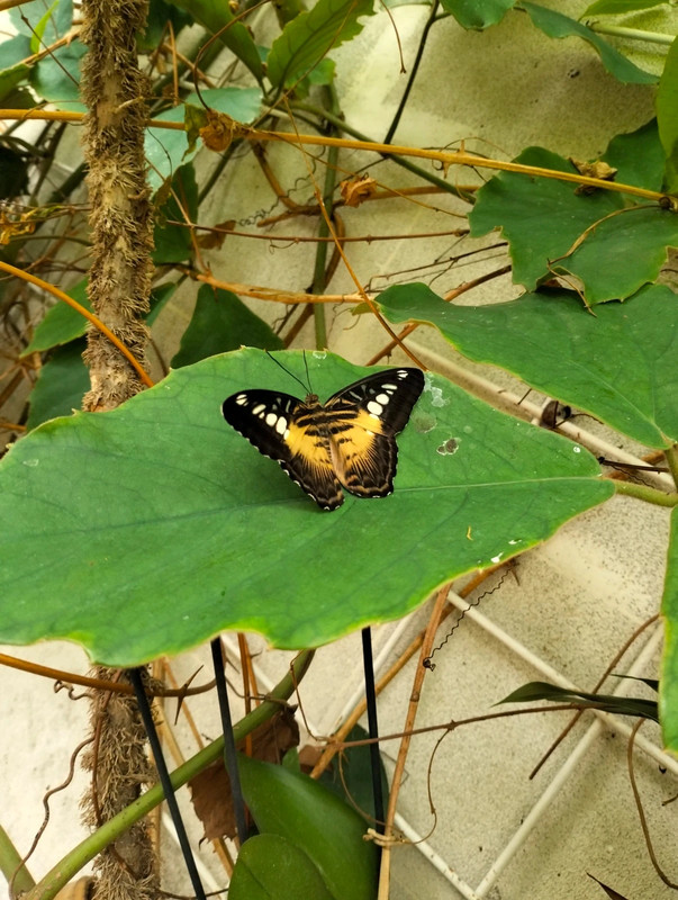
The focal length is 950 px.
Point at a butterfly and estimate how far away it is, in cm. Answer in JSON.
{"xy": [332, 433], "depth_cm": 38.4}
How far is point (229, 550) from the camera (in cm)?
32.5
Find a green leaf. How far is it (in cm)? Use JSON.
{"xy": [585, 700], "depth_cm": 44.4}
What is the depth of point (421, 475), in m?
0.359
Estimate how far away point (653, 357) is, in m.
0.411
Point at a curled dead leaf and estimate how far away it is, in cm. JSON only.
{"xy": [219, 780], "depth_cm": 46.6}
